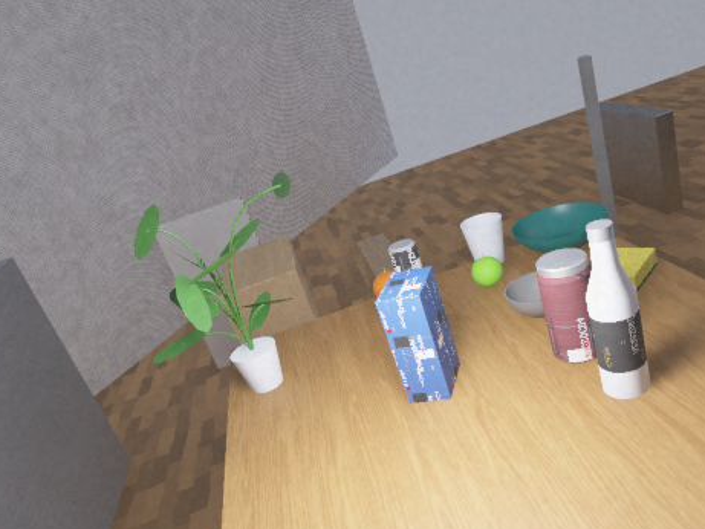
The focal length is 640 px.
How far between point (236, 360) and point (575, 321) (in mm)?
568

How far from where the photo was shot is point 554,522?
0.650m

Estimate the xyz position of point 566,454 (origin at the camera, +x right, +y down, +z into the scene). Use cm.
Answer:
(25.4, 22.6, 73.6)

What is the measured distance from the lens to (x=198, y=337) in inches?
41.51

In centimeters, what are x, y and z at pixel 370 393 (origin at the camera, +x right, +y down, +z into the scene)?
(2.9, 20.5, 100.7)

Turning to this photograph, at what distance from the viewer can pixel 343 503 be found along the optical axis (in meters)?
0.788

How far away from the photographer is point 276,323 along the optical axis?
6.849ft

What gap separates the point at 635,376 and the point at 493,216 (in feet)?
1.976

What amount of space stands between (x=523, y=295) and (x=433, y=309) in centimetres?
26.6

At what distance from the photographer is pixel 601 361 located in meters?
0.795

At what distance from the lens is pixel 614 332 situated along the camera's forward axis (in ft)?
2.496

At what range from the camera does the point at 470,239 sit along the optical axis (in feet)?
4.248

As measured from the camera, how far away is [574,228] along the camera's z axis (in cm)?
133.4

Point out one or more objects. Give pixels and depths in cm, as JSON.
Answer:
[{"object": "jar", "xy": [566, 303], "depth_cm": 86.0}, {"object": "bowl", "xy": [557, 227], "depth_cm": 135.7}, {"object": "box", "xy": [419, 335], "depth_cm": 89.0}]

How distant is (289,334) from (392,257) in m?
0.286
